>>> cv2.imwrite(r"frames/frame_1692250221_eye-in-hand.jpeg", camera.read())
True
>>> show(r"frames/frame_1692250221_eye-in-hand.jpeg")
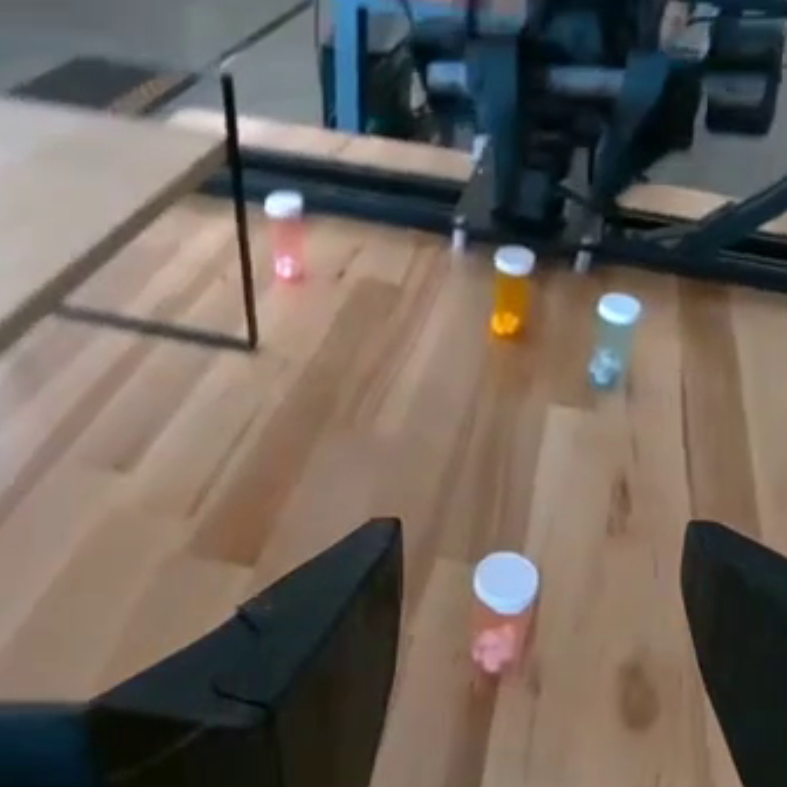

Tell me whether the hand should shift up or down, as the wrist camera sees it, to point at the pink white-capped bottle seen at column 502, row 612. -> Down
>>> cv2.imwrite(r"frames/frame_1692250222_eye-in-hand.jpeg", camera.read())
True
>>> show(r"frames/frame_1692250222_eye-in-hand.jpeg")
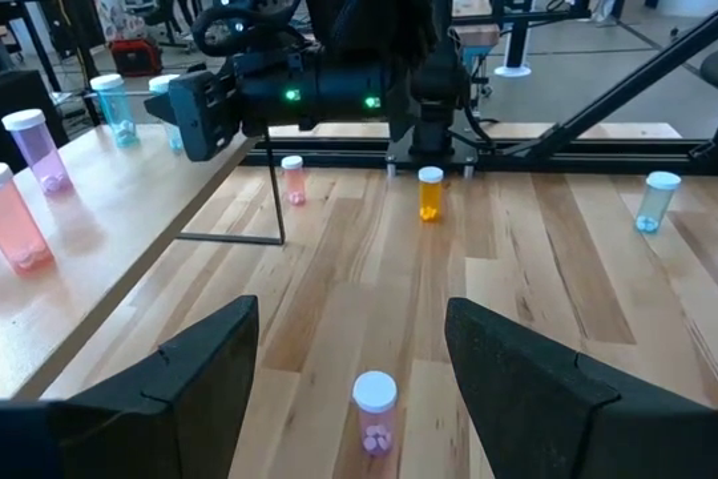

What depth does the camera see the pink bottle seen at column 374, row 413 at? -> 26.6 cm
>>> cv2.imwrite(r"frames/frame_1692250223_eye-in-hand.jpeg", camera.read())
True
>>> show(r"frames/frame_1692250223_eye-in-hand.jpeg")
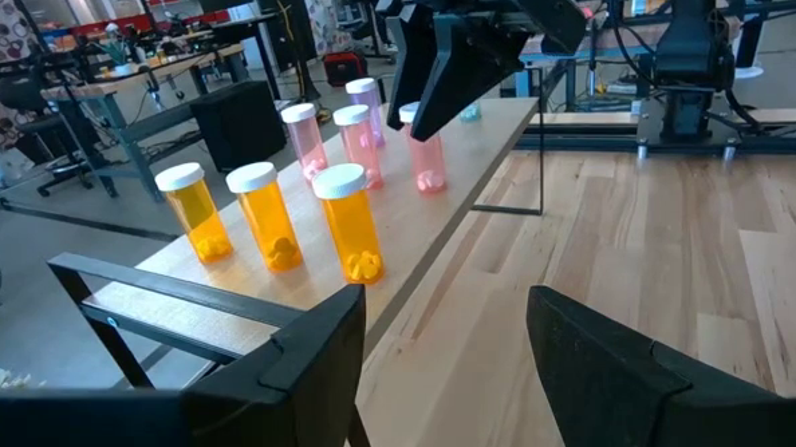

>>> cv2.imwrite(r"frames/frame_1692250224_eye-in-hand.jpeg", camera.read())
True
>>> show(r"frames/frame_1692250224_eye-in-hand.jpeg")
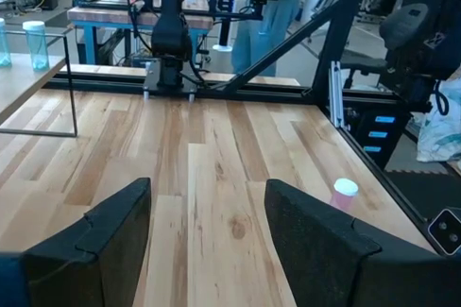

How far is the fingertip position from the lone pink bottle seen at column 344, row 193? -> 34.0 cm
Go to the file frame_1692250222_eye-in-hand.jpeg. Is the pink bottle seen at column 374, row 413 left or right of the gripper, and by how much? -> Right by 2.2 cm
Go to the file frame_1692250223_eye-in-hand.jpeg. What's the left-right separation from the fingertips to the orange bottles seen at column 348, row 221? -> Left by 4.4 cm
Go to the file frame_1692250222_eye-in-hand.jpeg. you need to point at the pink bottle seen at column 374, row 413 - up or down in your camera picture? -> Down
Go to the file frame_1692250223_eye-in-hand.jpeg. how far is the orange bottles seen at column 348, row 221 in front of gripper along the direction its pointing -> 11.0 cm
